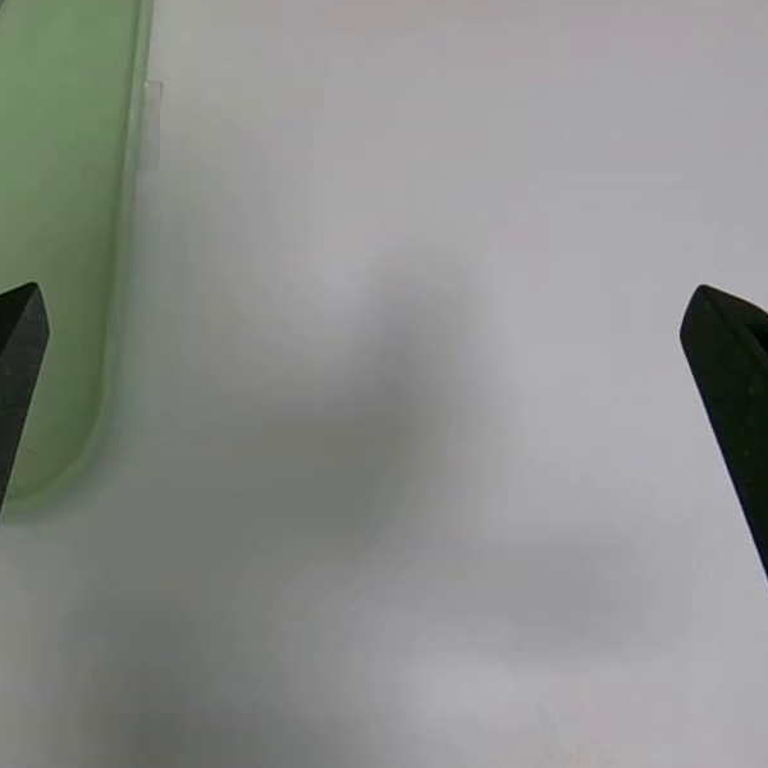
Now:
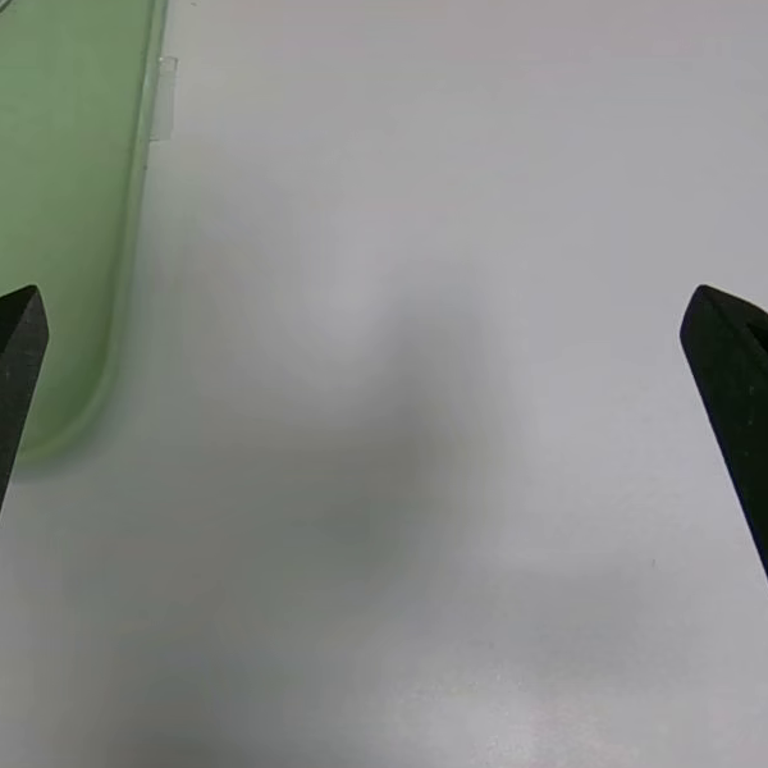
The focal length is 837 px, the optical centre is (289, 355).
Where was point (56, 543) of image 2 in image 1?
[55, 587]
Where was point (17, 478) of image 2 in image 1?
[13, 521]
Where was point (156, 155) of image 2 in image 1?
[144, 184]
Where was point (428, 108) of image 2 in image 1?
[419, 130]
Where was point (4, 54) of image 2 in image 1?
out of view
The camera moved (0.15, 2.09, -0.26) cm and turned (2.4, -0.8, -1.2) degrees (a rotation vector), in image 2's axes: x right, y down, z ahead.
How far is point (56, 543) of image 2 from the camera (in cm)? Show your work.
Same point in image 1: (55, 587)
Lens distortion: small
With the camera's turn undone = (55, 587) rotated by (-2.4, 0.8, 1.2) degrees = (60, 619)
Disparity in y = 619 − 543 = 76 px
Pixels from centre = 619 − 355 = 264 px
Depth = (focal length × move down − pixels from centre × move ahead) ÷ disparity = (837 × 2.09 − 264 × (-0.26)) ÷ 76 = (1749.33 − (-68.64)) ÷ 76 = 1817.97 ÷ 76 = 23.9 cm
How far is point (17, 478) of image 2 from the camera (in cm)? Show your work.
Same point in image 1: (13, 521)
Lens distortion: small
With the camera's turn undone = (13, 521) rotated by (-2.4, 0.8, 1.2) degrees = (20, 551)
Disparity in y = 551 − 478 = 73 px
Pixels from centre = 551 − 355 = 196 px
Depth = (focal length × move down − pixels from centre × move ahead) ÷ disparity = (837 × 2.09 − 196 × (-0.26)) ÷ 73 = (1749.33 − (-50.96)) ÷ 73 = 1800.29 ÷ 73 = 24.7 cm
